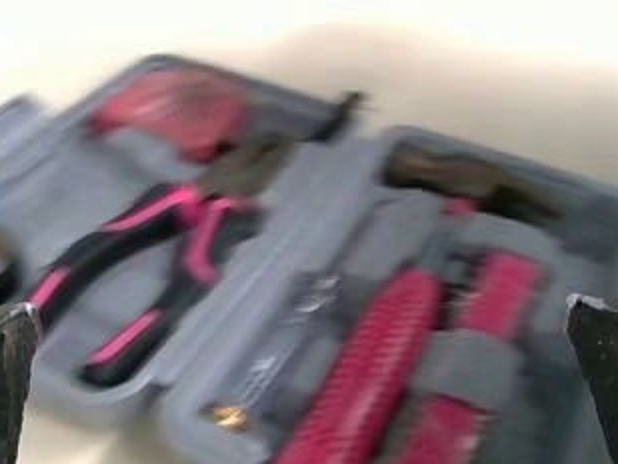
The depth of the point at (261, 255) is 0.270 metres.
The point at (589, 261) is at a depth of 0.302 metres.
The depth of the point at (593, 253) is 0.308 metres.
